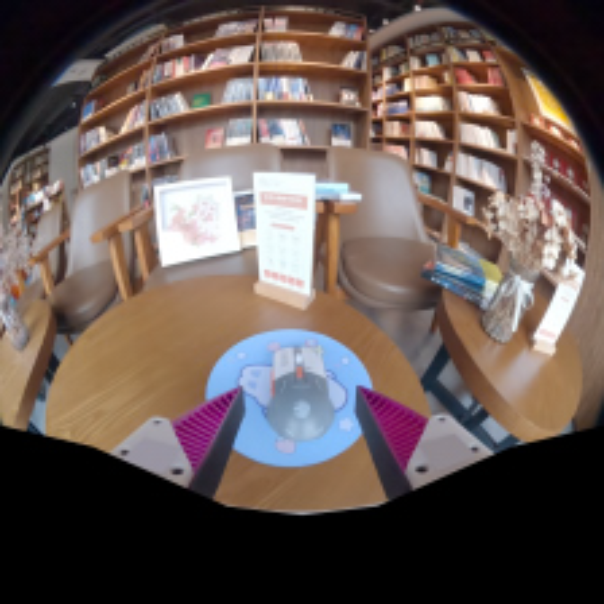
In this image, the depth of pixel x=295, y=136 is roughly 142.4 cm.
In this image, the depth of pixel x=168, y=133 is roughly 135.5 cm.
In this image, the depth of pixel x=246, y=333 is roughly 34.4 cm.
In this image, the depth of pixel x=408, y=287 is roughly 64.9 cm.
In this image, the depth of pixel x=400, y=443 is roughly 8.3 cm.
